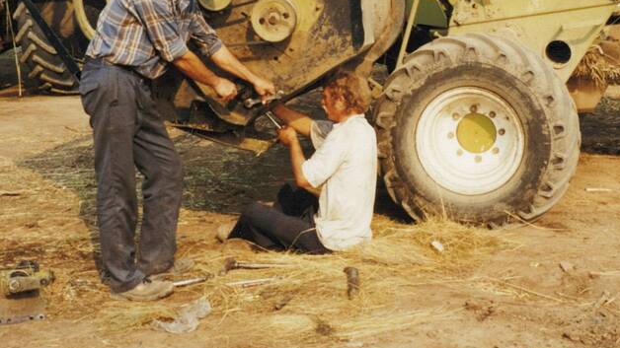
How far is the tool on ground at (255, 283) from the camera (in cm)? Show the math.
Edge pixels: (227, 285), (276, 280)
Real span ≈ 23.8 cm
Span in pixels = √((276 − 227)² + (285 − 280)²) = 49 px
Focal length ≈ 1050 px
Depth = focal length × real span ÷ span in pixels = 1050 × 23.8 ÷ 49 = 510.0 cm
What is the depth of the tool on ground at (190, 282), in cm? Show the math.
Edge pixels: (172, 285), (207, 278)
Real span ≈ 17.1 cm
Span in pixels = √((207 − 172)² + (285 − 278)²) = 36 px
Depth = focal length × real span ÷ span in pixels = 1050 × 17.1 ÷ 36 = 498.8 cm
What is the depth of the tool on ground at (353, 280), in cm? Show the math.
Edge pixels: (348, 266), (352, 298)
Real span ≈ 15.1 cm
Span in pixels = √((352 − 348)² + (298 − 266)²) = 32 px
Depth = focal length × real span ÷ span in pixels = 1050 × 15.1 ÷ 32 = 495.5 cm
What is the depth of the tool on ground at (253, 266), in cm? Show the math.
Edge pixels: (221, 270), (287, 264)
Real span ≈ 32.8 cm
Span in pixels = √((287 − 221)² + (270 − 264)²) = 66 px
Depth = focal length × real span ÷ span in pixels = 1050 × 32.8 ÷ 66 = 521.8 cm
